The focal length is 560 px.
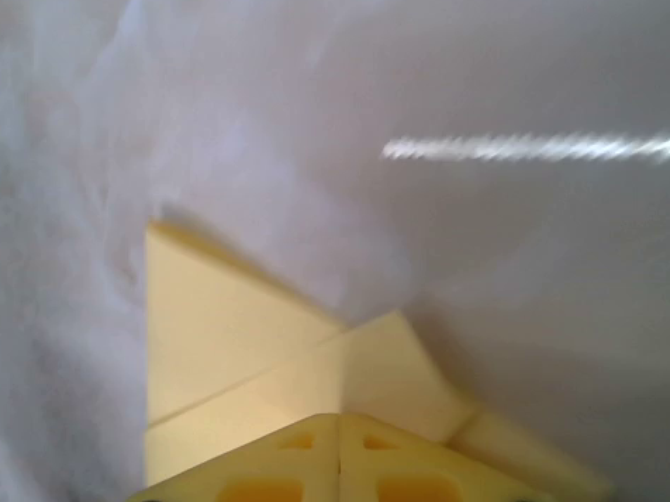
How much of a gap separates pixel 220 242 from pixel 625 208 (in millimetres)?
72

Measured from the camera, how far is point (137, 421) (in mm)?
150

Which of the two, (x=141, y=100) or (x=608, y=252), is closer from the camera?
(x=608, y=252)

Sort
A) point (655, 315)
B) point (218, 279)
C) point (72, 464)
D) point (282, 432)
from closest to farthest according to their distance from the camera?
point (655, 315), point (282, 432), point (218, 279), point (72, 464)

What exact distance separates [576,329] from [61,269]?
143 mm

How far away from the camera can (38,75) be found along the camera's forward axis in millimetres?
142

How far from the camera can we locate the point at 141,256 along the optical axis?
0.422ft

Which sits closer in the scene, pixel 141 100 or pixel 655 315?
pixel 655 315

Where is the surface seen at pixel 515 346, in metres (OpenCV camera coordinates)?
(0.023, 0.012, 0.072)

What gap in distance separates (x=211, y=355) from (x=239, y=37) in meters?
0.062

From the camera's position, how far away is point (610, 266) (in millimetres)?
62

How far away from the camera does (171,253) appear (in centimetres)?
11.6

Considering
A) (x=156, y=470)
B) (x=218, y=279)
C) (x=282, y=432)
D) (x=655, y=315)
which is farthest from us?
(x=156, y=470)

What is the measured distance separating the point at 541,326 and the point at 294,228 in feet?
0.140

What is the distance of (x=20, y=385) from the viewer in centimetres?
21.1

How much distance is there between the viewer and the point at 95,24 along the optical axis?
11.9cm

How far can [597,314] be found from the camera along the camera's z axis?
6.4cm

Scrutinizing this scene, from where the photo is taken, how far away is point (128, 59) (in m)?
0.114

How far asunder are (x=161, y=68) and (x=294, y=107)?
0.121ft

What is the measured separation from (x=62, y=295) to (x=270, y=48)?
11.3 centimetres

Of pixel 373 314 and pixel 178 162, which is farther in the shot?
pixel 178 162

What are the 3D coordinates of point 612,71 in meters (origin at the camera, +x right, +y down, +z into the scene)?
(0.029, -0.019, 0.057)

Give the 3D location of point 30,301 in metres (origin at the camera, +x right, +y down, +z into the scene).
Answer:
(-0.100, 0.017, 0.183)
